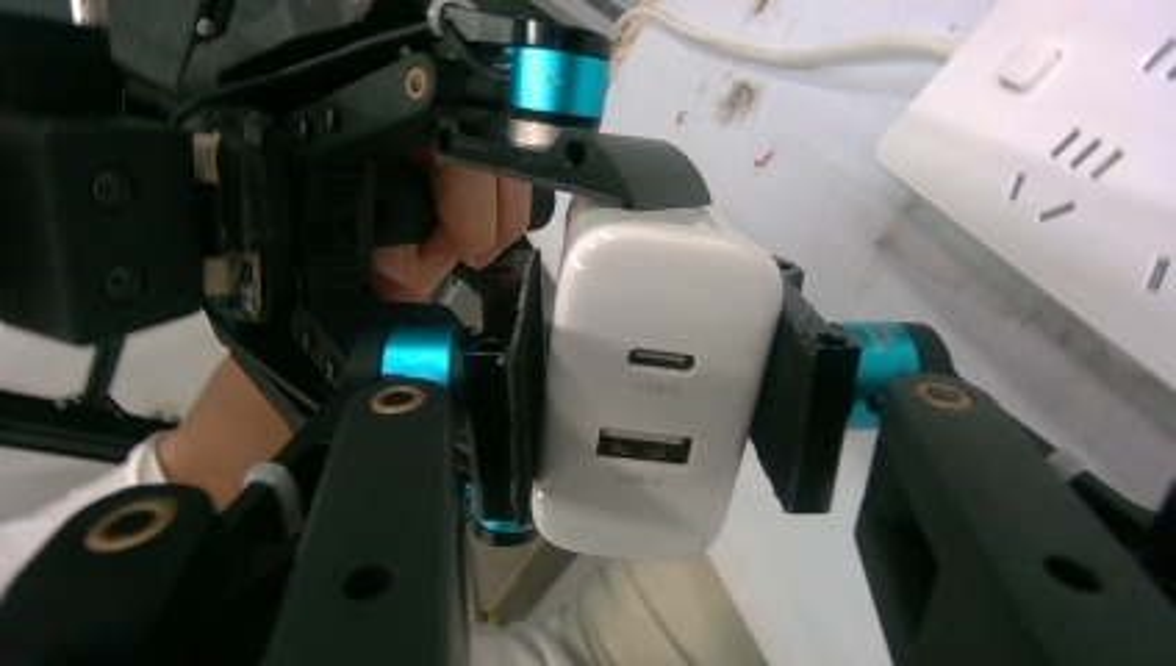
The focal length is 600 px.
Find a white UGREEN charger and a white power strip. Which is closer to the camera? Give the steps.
White UGREEN charger: at (667, 289), depth ≈ 9.0 cm
White power strip: at (1030, 142), depth ≈ 16.2 cm
Depths: 9.0 < 16.2
Answer: white UGREEN charger
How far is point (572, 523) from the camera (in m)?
0.10
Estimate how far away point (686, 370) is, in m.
0.09
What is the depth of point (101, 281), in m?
0.12
